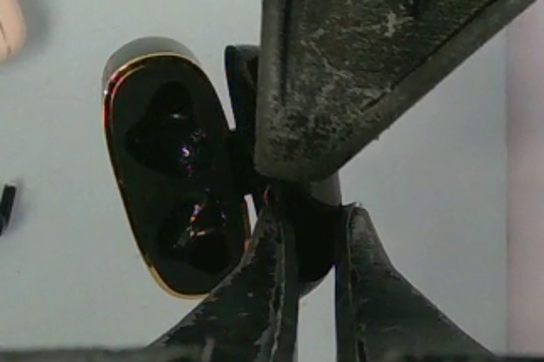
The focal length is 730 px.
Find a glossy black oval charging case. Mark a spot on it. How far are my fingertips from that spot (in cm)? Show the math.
Where the fingertips would meet: at (320, 221), depth ~ 14.9 cm
Glossy black oval charging case: at (165, 118), depth ~ 13.8 cm
Forward = object depth - fingertip depth = 13.8 - 14.9 = -1.1 cm
Right of the fingertips ~ -2.9 cm
Down from the fingertips ~ -2.1 cm
Distance = sqrt(forward**2 + right**2 + down**2) = sqrt((-1.1)**2 + (-2.9)**2 + (-2.1)**2) = 3.7 cm
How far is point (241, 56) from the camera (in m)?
0.139
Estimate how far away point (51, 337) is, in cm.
38.2
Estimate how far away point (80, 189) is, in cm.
39.6
